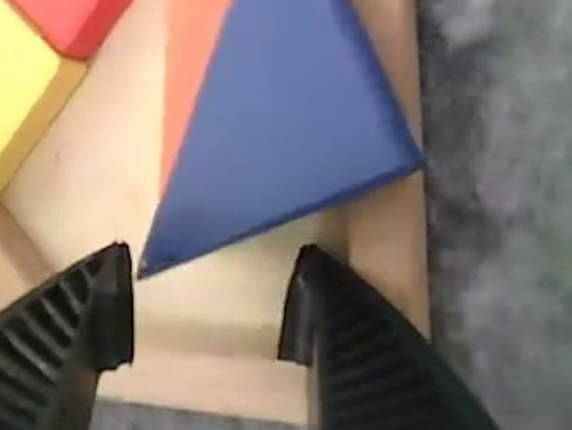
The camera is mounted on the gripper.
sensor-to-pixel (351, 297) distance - 0.11 m
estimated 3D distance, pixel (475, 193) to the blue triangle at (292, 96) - 0.03 m
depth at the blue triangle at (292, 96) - 0.11 m
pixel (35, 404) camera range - 0.09 m
